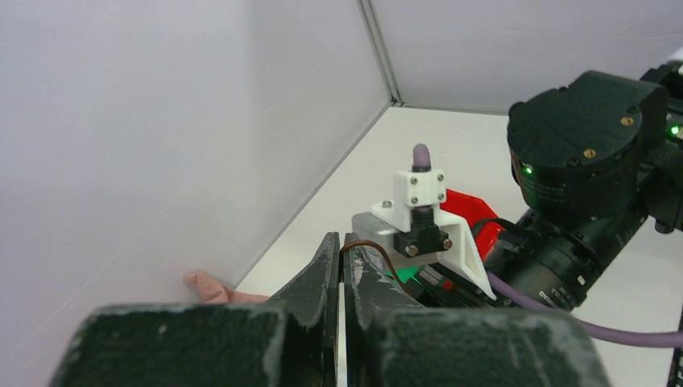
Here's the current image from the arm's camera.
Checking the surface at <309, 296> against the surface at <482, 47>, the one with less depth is the surface at <309, 296>.
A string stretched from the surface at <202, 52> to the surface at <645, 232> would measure eighty-one centimetres.
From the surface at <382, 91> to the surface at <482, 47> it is thirty-two centimetres.
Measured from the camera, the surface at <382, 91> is one hundred six centimetres away.
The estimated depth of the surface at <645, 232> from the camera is fifty-four centimetres.
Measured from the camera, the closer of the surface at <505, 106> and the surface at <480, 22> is the surface at <480, 22>.
